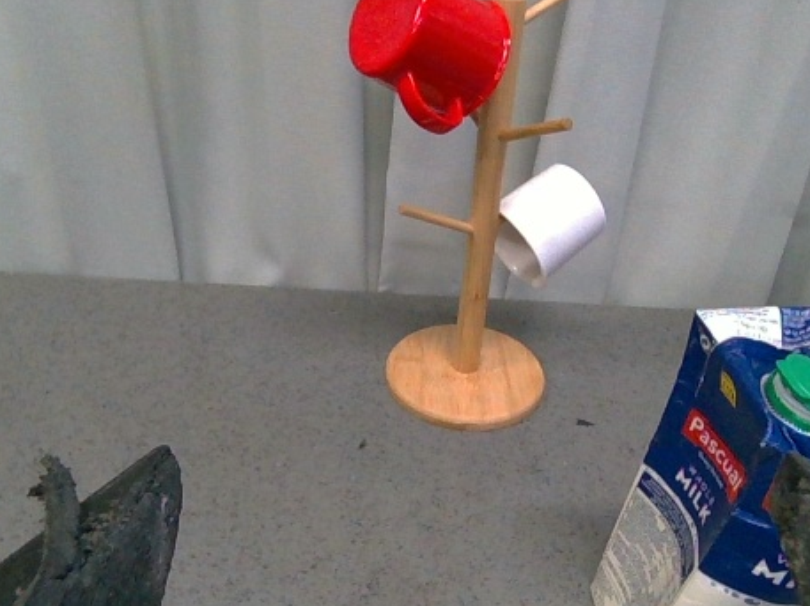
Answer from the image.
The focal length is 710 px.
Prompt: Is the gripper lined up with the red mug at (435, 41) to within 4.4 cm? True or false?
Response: True.

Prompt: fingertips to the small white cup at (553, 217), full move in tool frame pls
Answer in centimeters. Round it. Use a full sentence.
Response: It's 10 cm to the right, 10 cm down and 40 cm forward in the gripper's frame.

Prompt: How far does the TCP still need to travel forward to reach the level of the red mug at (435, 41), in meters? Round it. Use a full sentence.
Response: Only counting the approach direction, the red mug at (435, 41) is forward of the fingertip plane by 0.33 m.

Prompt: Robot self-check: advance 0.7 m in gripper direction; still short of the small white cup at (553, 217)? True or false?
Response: False.

